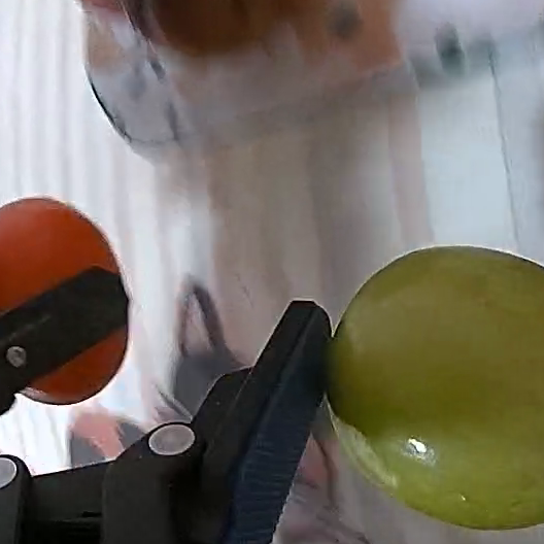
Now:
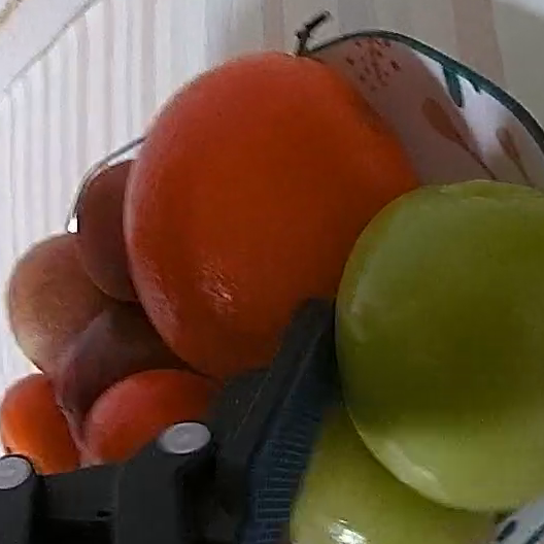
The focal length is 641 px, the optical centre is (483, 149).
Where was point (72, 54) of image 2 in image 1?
out of view
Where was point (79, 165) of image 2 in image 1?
out of view
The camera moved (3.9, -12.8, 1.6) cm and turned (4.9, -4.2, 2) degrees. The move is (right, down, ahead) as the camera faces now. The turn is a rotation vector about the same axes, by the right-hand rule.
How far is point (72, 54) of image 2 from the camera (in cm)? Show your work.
Match in image 1: out of view, so can't triangulate
Estimated depth ≈ 32.6 cm
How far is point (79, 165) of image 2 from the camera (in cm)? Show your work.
Match in image 1: out of view, so can't triangulate
Estimated depth ≈ 30.8 cm
